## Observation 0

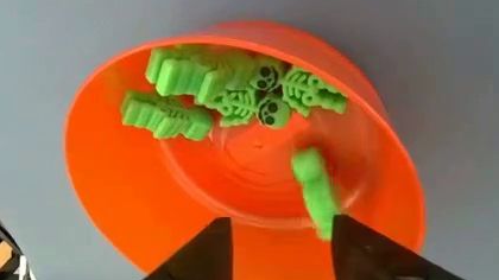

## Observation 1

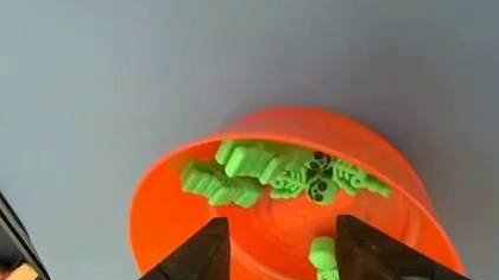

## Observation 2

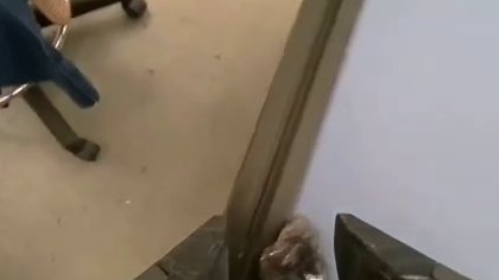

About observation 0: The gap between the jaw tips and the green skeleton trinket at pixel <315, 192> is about 4.4 centimeters.
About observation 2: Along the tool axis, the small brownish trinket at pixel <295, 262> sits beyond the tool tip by 0.9 centimeters.
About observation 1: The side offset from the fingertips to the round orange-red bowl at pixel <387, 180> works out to 2.7 centimeters to the right.
